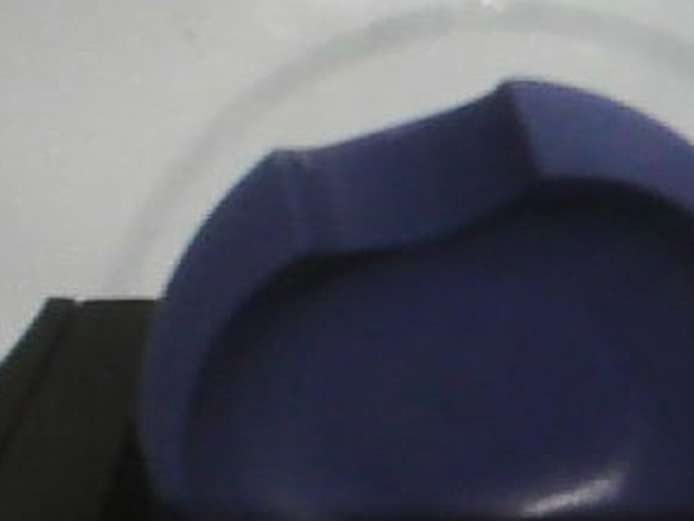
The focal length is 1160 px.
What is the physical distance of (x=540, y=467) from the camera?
87 millimetres

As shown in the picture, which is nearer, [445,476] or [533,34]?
[445,476]

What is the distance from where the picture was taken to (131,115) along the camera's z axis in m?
0.234

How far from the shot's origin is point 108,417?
0.307 ft

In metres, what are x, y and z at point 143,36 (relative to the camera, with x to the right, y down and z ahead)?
(-0.040, -0.044, 0.231)

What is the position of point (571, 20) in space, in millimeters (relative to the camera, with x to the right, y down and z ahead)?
(44, -47, 226)

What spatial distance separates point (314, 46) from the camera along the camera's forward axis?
233mm

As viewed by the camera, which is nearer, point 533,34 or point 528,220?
point 528,220

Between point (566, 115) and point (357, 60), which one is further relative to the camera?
point (357, 60)

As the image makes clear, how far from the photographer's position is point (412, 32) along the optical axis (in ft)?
0.756

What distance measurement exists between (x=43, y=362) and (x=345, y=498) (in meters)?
0.028

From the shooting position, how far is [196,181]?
0.238 metres

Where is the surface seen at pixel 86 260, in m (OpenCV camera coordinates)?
(-0.051, -0.001, 0.239)

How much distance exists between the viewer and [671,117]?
0.227 meters

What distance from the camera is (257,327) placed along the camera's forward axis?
85 millimetres

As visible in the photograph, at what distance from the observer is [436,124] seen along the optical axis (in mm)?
87

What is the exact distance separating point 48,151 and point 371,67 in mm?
65

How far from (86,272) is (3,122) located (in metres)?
0.033

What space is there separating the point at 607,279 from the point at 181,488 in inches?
1.32

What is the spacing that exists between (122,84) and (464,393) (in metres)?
0.162
